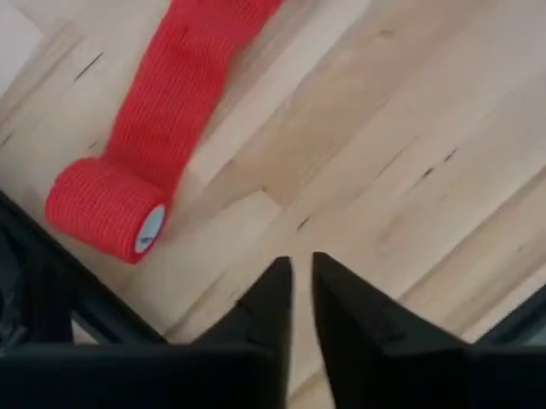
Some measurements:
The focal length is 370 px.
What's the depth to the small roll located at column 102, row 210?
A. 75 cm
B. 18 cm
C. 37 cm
B
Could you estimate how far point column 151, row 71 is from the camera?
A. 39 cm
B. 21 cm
B
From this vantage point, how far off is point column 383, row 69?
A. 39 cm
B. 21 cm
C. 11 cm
B
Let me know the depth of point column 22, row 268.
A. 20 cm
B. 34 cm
A
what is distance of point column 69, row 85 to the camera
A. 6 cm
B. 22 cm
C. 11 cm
B
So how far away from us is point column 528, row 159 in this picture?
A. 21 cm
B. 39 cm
A
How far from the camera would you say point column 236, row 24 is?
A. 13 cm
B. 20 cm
B
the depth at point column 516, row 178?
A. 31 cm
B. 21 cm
B
